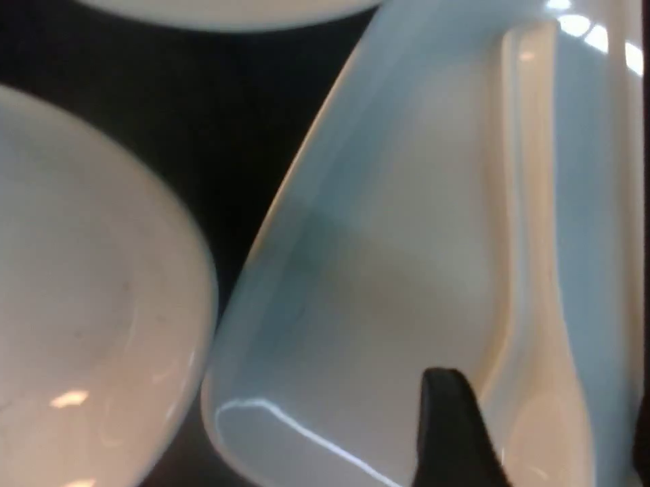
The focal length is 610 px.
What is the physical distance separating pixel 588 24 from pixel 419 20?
0.047 meters

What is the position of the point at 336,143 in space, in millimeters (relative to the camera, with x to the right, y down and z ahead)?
(4, -30, 182)

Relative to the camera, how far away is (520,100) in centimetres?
17.8

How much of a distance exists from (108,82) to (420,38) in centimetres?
9.1

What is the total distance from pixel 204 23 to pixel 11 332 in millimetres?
118

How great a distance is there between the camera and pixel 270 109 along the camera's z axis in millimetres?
181

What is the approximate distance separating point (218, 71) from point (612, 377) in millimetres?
158

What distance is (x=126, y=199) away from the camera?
18.0 centimetres

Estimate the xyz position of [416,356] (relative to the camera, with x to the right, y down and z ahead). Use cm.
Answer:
(3.0, 3.7, 20.0)

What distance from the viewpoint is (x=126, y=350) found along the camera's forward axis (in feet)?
0.649

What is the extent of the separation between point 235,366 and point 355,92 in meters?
0.093

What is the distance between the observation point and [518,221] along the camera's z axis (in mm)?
188

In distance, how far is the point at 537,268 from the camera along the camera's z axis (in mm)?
191

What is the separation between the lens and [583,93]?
0.581 ft

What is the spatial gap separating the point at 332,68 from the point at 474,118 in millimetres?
44

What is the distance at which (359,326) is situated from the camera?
0.198 meters

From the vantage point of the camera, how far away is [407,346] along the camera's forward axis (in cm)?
20.0

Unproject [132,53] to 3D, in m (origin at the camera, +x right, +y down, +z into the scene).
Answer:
(-0.055, -0.054, 0.178)
